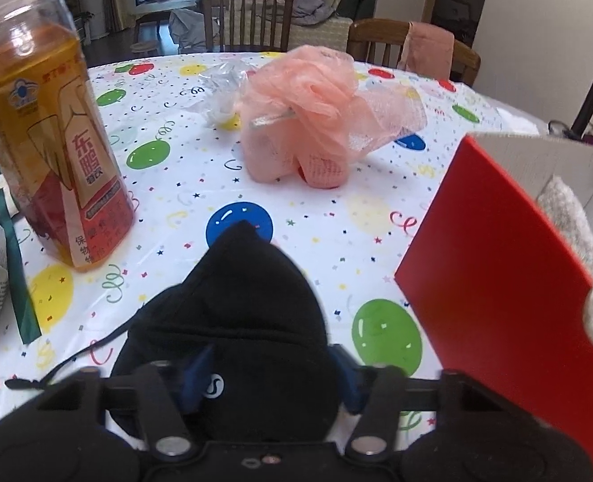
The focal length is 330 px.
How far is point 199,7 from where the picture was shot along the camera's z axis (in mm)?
2464

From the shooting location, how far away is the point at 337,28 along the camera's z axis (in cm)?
150.2

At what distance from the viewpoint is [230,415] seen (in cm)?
12.6

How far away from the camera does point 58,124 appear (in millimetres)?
122

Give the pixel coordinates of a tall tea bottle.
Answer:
[53, 147]

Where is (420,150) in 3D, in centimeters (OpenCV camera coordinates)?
(12.8, -9.5, 31.8)

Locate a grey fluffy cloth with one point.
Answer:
(582, 254)

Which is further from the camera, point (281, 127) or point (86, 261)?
point (281, 127)

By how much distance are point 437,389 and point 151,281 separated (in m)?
0.166

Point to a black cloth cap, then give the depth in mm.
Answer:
[244,320], 151 mm

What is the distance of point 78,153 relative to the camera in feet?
0.463

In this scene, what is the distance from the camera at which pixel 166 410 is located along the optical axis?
0.223 feet

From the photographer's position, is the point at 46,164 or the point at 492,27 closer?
the point at 46,164

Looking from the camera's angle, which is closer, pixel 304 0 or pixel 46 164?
pixel 46 164

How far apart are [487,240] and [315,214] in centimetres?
13.2

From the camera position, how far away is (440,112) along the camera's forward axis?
40.0cm

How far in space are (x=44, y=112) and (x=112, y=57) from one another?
137.21 inches

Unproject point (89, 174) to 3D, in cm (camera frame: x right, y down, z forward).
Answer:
(-11.2, -3.9, 15.4)

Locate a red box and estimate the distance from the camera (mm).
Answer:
(502, 281), 120 mm

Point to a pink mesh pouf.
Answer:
(311, 116)

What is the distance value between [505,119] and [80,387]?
1.949 feet

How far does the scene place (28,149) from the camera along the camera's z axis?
4.57 inches
